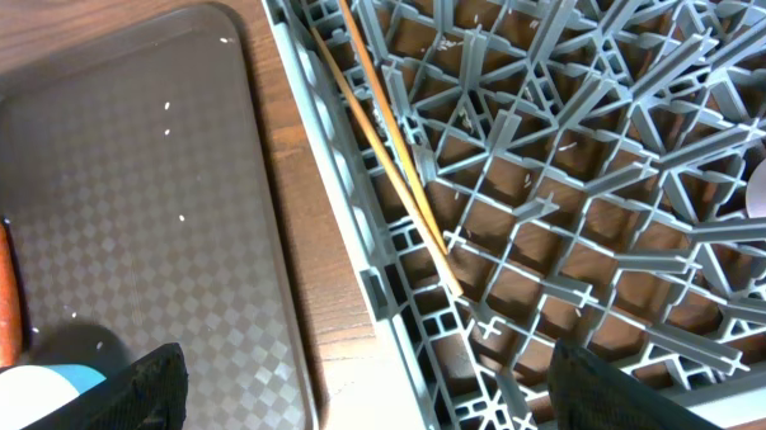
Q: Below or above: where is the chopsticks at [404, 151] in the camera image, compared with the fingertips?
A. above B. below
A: A. above
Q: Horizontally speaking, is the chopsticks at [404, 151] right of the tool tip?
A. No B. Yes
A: B. Yes
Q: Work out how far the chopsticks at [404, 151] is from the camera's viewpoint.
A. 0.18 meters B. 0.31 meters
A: B. 0.31 meters
